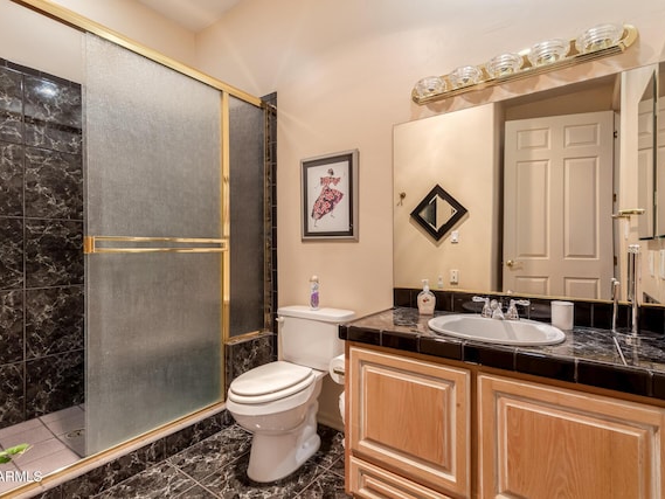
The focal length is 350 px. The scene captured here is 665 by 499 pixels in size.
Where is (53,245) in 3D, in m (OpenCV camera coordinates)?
(-1.87, -0.02, 2.33)

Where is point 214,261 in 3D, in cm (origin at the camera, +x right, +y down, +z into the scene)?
(-75, 7, 220)

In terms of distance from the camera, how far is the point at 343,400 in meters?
1.72

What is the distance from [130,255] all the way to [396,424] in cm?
149

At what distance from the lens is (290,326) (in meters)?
2.17

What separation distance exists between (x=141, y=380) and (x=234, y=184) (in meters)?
1.28

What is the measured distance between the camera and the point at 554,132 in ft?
4.99

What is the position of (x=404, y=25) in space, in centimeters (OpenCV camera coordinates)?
(40, -123, 190)

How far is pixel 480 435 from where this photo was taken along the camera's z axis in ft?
3.72

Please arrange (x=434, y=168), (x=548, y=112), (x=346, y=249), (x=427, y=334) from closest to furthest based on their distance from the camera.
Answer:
(x=427, y=334) < (x=548, y=112) < (x=434, y=168) < (x=346, y=249)

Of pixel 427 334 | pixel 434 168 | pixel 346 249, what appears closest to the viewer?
pixel 427 334

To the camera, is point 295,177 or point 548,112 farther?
point 295,177

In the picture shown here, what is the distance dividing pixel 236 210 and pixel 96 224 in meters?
0.86

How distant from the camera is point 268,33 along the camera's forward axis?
253cm

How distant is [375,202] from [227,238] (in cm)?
98

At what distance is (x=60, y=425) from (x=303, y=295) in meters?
1.68

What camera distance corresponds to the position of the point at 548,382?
3.37ft

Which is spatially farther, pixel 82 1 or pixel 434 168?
pixel 82 1

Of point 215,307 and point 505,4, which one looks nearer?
point 505,4

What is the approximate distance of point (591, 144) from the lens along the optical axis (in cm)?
144

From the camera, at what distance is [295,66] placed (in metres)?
2.39

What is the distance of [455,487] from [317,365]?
101 cm

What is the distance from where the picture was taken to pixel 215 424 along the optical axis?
2.17 metres
